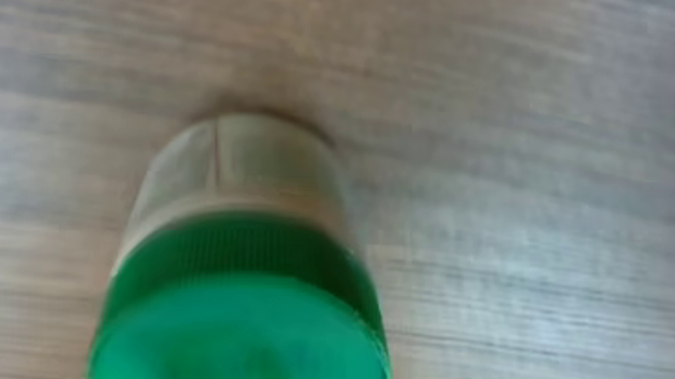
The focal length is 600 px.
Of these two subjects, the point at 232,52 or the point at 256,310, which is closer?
the point at 256,310

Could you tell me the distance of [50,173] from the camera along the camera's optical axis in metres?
0.186

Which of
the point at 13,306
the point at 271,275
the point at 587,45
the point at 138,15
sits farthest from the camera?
the point at 13,306

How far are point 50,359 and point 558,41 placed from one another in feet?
0.705

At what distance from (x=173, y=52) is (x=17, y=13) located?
0.044m

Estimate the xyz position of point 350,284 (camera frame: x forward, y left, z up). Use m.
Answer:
(0.128, -0.002, -0.020)

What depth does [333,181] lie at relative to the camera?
0.178 meters

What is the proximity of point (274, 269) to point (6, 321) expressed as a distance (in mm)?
153

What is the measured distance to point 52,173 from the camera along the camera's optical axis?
18.6 centimetres

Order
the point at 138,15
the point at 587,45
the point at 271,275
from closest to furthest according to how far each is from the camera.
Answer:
the point at 271,275, the point at 138,15, the point at 587,45

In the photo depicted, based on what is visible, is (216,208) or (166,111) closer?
(216,208)

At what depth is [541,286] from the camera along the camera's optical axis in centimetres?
23.2

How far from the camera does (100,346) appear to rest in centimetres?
11.4

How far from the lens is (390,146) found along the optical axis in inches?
7.69

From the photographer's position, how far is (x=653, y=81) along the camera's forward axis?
19.5 centimetres

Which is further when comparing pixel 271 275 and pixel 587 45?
pixel 587 45

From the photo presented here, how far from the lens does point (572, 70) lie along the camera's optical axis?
0.624 ft

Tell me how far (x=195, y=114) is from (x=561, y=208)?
130 millimetres

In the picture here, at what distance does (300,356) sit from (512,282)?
13.0 centimetres

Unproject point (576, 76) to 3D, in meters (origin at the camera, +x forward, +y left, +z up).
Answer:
(0.191, -0.073, 0.035)

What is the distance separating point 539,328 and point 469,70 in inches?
4.54

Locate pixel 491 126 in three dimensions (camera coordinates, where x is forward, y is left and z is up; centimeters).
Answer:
(19.6, -4.9, 2.0)

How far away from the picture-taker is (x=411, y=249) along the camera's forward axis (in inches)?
8.55
